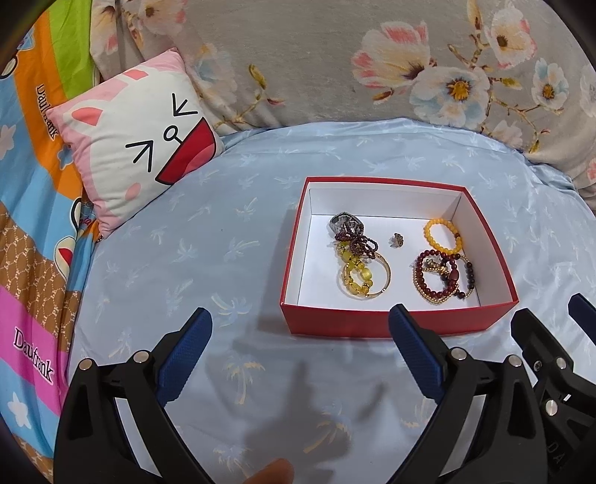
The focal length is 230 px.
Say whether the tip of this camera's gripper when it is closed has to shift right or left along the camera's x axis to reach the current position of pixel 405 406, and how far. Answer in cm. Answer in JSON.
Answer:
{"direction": "right", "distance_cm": 9.9}

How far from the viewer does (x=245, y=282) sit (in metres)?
0.270

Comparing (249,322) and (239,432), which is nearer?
(239,432)

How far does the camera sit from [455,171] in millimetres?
371

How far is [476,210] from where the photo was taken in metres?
0.226

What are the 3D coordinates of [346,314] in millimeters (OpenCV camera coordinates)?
(38, 58, 173)

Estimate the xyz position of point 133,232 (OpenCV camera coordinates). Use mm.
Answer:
(-323, -17, 367)

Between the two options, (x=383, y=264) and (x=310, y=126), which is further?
(x=310, y=126)

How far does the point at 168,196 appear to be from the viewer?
0.434 meters

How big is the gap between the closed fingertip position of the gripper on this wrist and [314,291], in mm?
126

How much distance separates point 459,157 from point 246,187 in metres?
0.459

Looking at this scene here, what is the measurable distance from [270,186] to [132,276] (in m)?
0.288

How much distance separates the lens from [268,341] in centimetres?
21.8

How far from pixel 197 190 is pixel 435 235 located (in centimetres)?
43.4

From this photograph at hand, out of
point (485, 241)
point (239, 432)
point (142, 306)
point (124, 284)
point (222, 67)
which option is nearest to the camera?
point (239, 432)

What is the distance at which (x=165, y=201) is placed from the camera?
422mm

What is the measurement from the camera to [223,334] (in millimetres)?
225

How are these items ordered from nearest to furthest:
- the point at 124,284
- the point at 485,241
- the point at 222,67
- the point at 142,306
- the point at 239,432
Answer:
the point at 239,432 < the point at 485,241 < the point at 142,306 < the point at 124,284 < the point at 222,67

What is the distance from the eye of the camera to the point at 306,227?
0.968ft

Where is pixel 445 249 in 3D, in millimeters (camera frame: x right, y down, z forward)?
(197, 11, 261)

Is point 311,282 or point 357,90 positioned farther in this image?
point 357,90

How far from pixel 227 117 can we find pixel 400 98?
45.7 cm

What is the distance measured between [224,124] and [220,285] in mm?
490

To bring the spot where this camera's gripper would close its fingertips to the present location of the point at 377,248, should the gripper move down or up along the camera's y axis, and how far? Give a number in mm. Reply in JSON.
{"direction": "up", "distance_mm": 26}

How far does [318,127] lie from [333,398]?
54.4 centimetres

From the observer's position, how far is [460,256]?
25.2cm

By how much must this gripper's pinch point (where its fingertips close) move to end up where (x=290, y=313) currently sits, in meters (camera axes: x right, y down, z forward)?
(-0.006, 0.025, 0.053)
